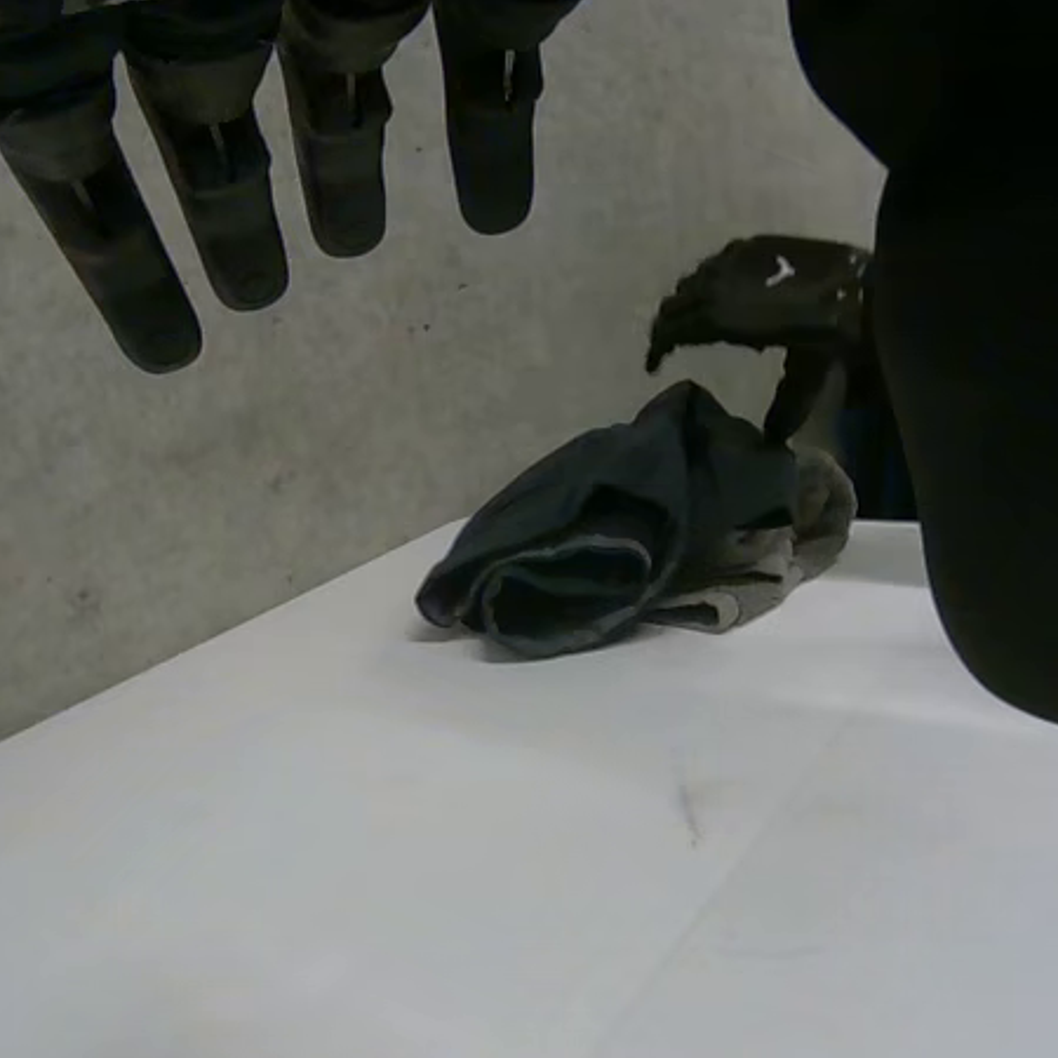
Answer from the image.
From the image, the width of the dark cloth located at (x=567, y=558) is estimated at 5 inches.
